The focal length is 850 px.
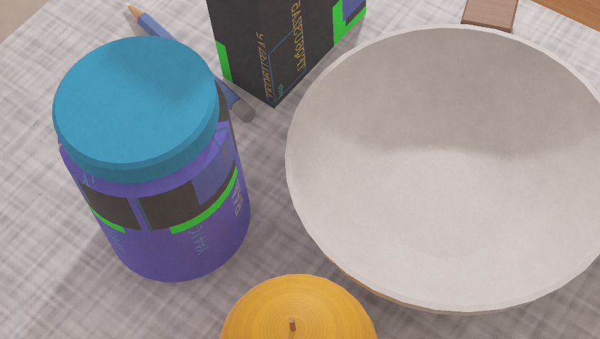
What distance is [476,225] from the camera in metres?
0.45

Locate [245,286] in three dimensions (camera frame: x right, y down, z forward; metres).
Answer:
(-0.028, 0.061, 0.443)

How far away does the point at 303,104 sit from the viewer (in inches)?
17.13

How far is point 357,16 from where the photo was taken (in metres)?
0.53

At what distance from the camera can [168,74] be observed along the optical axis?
372 mm

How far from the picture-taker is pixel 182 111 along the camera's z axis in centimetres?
36.1

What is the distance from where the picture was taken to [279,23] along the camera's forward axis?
45.1 centimetres

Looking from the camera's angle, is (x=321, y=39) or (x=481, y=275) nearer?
(x=481, y=275)

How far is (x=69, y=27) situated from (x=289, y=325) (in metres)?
0.28

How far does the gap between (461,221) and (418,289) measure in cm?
5.2

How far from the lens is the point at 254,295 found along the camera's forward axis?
0.38 m

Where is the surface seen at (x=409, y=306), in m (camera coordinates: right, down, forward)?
(0.049, 0.062, 0.384)

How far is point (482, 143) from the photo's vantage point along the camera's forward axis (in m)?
0.47

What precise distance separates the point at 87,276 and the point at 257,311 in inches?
5.00

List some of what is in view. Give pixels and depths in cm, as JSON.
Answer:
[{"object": "bowl", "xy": [450, 168], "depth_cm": 46.8}, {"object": "jar", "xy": [154, 156], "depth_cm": 35.0}]

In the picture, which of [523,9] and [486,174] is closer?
[486,174]

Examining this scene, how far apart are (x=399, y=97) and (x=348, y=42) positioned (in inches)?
2.63

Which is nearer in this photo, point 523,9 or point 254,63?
point 254,63
